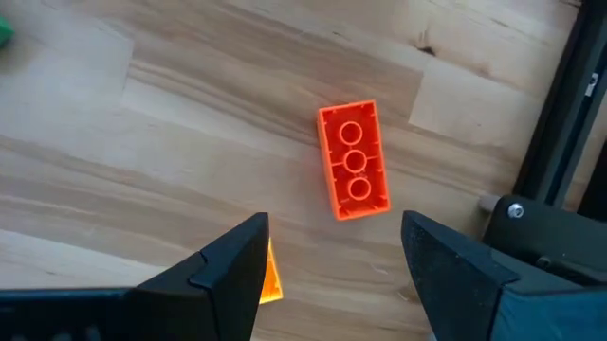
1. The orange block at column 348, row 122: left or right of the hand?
Right
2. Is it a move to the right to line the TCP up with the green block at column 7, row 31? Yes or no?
No
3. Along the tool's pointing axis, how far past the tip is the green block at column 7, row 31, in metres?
0.081 m
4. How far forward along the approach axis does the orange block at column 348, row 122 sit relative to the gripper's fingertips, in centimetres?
7.6 cm
